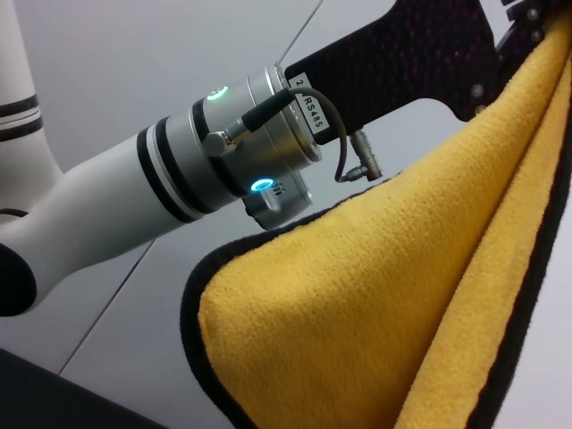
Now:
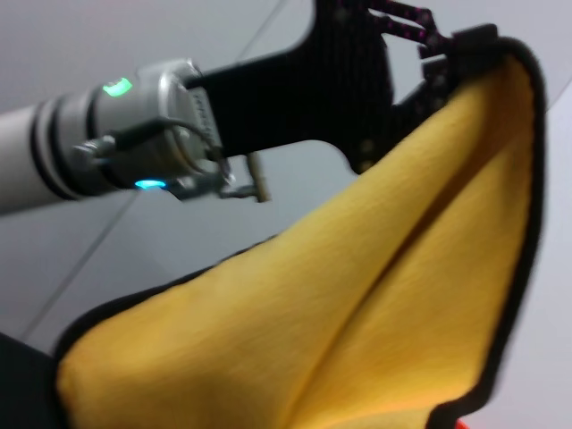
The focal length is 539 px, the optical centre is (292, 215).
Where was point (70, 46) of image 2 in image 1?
[100, 86]
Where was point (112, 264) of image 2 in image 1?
[141, 294]
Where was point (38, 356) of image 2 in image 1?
[72, 386]
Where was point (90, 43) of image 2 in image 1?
[119, 82]
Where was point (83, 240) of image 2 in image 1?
[114, 271]
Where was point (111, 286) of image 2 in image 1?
[141, 315]
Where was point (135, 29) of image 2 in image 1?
[161, 68]
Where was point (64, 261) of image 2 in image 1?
[96, 291]
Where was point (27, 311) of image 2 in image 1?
[60, 342]
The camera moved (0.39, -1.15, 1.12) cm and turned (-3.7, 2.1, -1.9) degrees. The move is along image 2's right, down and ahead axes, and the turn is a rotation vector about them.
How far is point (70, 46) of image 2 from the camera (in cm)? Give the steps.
In image 1: (100, 86)
Lens distortion: small
With the camera's turn undone = (100, 86) rotated by (3.7, -2.1, 1.9) degrees = (79, 40)
Disparity in x = 79 − 70 = 9 px, too small to triangulate
Depth by eye ≈ 54.3 cm
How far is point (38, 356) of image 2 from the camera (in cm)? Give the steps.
In image 1: (72, 386)
Lens distortion: small
With the camera's turn undone = (72, 386) rotated by (3.7, -2.1, 1.9) degrees = (48, 343)
Disparity in y = 343 − 356 = -13 px
Pixels from centre = 343 − 215 = 128 px
Depth = (focal length × move down − pixels from centre × move ahead) ÷ disparity = (539 × (-1.15) − 128 × 1.12) ÷ (-13) = (-619.85 − 143.36) ÷ (-13) = -763.21 ÷ (-13) = 58.7 cm
